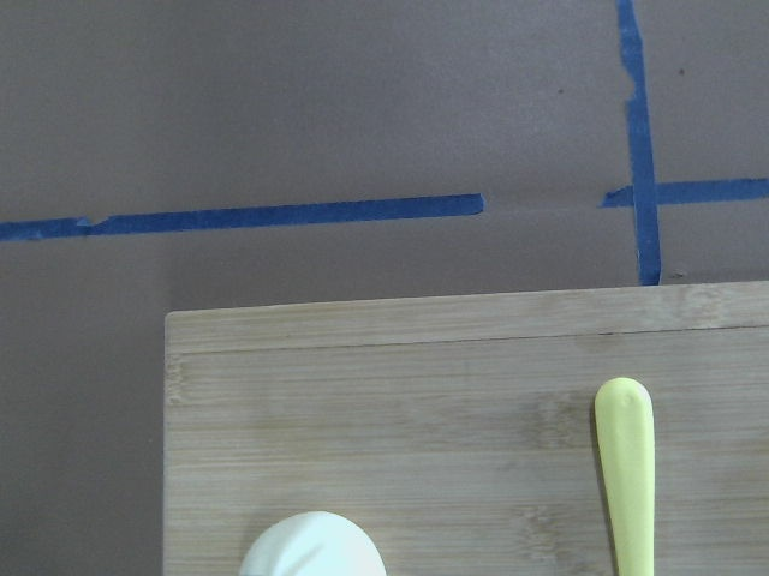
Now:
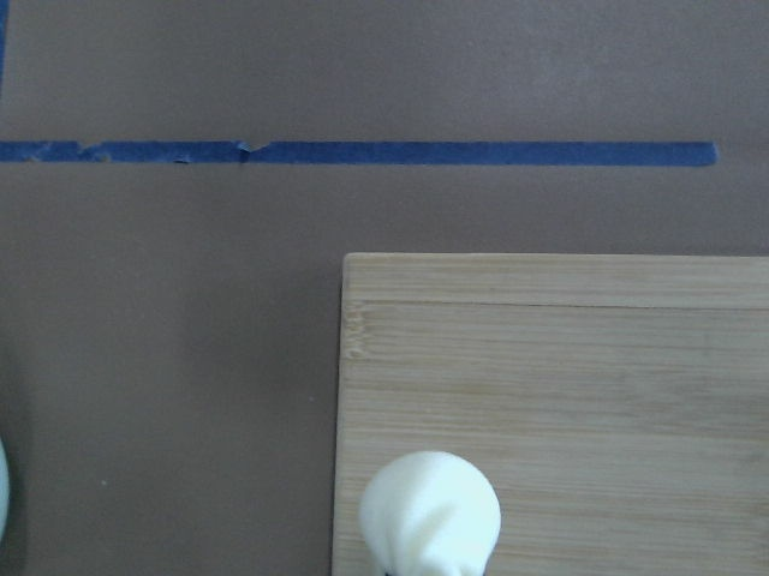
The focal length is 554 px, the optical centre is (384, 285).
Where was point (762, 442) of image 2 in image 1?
[514, 452]
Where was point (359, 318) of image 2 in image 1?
[178, 369]
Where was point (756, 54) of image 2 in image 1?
[514, 114]
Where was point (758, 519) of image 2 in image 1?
[515, 518]
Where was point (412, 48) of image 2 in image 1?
[226, 127]
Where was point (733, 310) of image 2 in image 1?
[487, 340]
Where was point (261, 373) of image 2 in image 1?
[108, 421]
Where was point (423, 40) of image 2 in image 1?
[235, 119]
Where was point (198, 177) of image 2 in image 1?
[48, 251]
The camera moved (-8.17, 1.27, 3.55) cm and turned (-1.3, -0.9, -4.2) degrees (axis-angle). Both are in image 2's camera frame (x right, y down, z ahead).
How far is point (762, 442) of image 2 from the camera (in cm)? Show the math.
Match in image 1: (514, 452)
Lens distortion: small
Without the rotation = (514, 452) rotated by (1.3, 0.9, 4.2) degrees = (510, 448)
Disparity in x = 510 - 762 = -252 px
Pixels from centre = 510 - 384 = 126 px
Depth = (focal length * move right - pixels from centre * move ahead) / disparity = (554 * (-8.17) - 126 * 3.55) / (-252) = (-4526.18 - 447.3) / (-252) = -4973.48 / (-252) = 19.7 cm
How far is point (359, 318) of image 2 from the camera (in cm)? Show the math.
Match in image 1: (178, 369)
Lens distortion: small
Without the rotation = (178, 369) rotated by (1.3, 0.9, 4.2) degrees = (183, 341)
Disparity in x = 183 - 359 = -176 px
Pixels from centre = 183 - 384 = -201 px
Depth = (focal length * move right - pixels from centre * move ahead) / disparity = (554 * (-8.17) - (-201) * 3.55) / (-176) = (-4526.18 - (-713.55)) / (-176) = -3812.63 / (-176) = 21.7 cm
